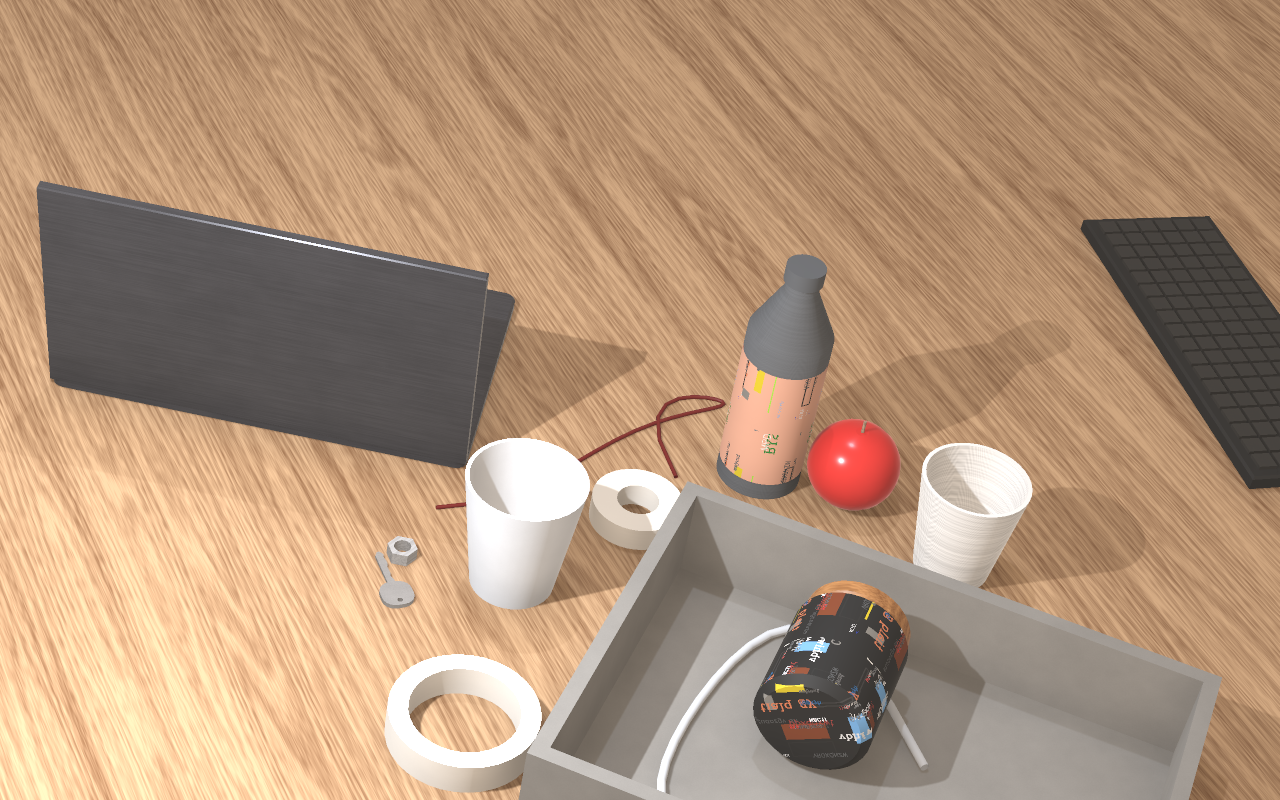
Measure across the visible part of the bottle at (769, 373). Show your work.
Physical span ≈ 6.5 cm
Endpoints: (738, 366), (822, 386)
Span in pixels = √((822 − 738)² + (386 − 366)²) = 86 px
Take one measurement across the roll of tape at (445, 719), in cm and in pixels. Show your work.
Physical span ≈ 10.0 cm
Endpoints: (387, 709), (535, 736)
Span in pixels = √((535 − 387)² + (736 − 709)²) = 150 px
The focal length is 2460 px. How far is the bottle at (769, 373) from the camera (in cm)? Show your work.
Distance = focal length × physical span / span in pixels = 2460 × 6.5 / 86 = 185.9 cm
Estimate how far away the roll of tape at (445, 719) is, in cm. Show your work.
Distance = focal length × physical span / span in pixels = 2460 × 10.0 / 150 = 164.0 cm
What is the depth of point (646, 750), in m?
1.668
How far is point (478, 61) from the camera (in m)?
2.322
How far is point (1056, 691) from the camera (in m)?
1.750
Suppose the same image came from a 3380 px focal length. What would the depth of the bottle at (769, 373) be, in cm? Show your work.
Distance = focal length × physical span / span in pixels = 3380 × 6.5 / 86 = 255.5 cm
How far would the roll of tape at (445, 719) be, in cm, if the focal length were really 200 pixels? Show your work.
Distance = focal length × physical span / span in pixels = 200 × 10.0 / 150 = 13.3 cm
